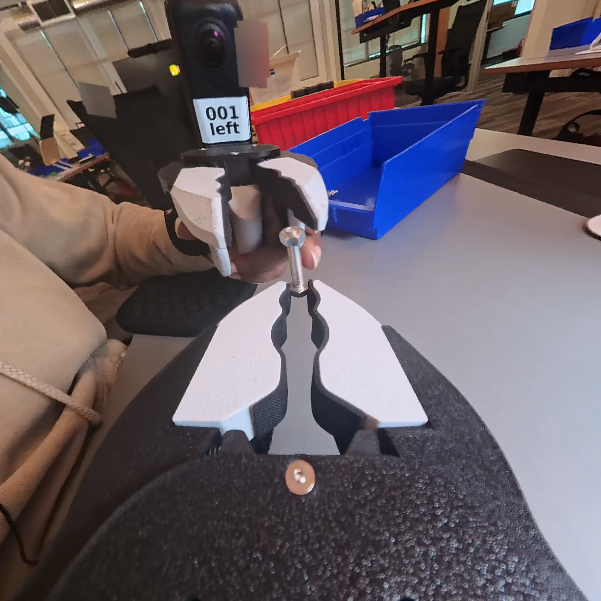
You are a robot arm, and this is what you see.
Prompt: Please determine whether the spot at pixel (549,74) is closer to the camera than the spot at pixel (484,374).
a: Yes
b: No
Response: b

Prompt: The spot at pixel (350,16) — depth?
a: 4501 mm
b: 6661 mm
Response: a

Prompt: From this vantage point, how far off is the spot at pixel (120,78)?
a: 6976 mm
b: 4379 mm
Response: b

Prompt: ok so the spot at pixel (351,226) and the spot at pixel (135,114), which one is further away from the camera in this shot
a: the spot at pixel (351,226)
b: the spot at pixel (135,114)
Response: b

